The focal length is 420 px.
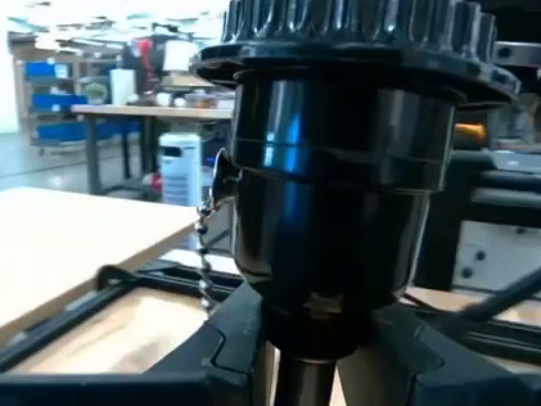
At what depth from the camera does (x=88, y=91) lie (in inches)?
110.48

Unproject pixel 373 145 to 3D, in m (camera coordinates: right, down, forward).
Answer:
(0.017, -0.010, 0.070)

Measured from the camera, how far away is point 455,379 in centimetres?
5.3

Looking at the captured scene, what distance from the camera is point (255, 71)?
7.6cm

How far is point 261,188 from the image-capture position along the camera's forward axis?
0.079 metres

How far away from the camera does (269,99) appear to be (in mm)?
75

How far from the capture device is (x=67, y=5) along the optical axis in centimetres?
476.7

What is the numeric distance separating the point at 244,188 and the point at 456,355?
47 millimetres

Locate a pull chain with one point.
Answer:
(203,251)

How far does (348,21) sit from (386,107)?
0.049 feet

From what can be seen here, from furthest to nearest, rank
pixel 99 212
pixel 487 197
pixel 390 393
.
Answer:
pixel 99 212
pixel 487 197
pixel 390 393

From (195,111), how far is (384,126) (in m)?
2.467

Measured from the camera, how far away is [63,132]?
4.818 m

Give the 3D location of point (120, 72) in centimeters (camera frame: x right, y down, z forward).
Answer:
(-104.9, -90.8, 290.3)

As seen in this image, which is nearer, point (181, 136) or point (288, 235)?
point (288, 235)

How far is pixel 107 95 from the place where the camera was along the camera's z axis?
2.889 meters

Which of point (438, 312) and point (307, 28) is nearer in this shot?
point (307, 28)

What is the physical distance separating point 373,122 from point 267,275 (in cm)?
3.3
